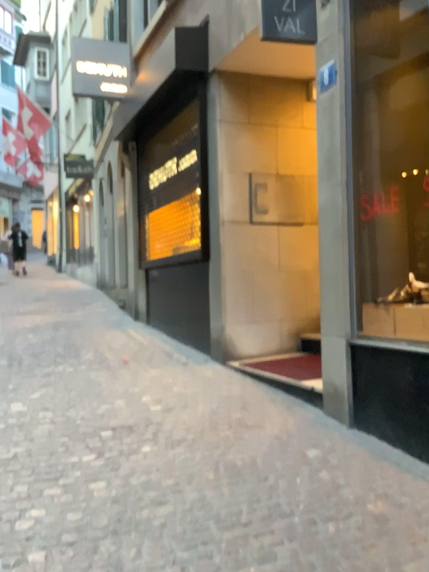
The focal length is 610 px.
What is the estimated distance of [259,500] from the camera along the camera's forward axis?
291 cm

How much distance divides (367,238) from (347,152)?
580 millimetres

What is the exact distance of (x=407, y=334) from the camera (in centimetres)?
351

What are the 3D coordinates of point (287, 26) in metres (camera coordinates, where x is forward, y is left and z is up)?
(4.03, -0.49, 1.72)

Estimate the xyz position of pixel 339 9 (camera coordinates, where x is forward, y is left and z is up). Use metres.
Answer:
(3.99, -0.82, 1.82)

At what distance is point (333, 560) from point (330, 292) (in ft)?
6.84

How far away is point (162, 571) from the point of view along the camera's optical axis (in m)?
2.32

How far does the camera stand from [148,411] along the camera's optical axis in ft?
14.2

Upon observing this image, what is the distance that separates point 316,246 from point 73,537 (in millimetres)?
2497

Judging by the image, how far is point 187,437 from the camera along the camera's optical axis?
3.80 meters

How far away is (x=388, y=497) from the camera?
2.89m

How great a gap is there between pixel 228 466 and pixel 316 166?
204cm

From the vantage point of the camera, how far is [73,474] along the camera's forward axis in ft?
10.8

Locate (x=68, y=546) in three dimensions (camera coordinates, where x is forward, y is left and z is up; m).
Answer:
(2.53, 0.59, -1.05)

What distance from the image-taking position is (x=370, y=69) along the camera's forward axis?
13.4ft

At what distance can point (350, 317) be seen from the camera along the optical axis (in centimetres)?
402

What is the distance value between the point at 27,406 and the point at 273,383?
1880 millimetres

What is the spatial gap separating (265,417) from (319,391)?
1.64 feet
